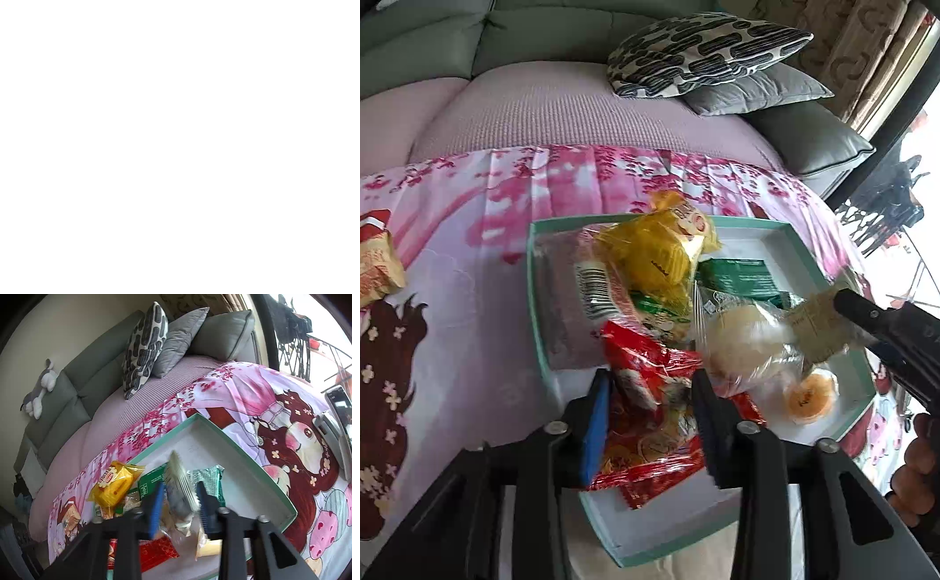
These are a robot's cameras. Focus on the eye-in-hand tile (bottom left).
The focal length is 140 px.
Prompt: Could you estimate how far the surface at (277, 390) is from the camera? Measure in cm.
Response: 22.0 cm

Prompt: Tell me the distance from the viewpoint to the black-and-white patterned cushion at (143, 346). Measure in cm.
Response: 37.2 cm

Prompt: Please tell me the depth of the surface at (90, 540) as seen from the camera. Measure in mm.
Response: 48 mm

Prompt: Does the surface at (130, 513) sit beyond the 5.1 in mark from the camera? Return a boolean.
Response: false

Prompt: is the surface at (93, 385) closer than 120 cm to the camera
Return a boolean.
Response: true

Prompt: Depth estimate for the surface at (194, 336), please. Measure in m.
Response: 0.427 m

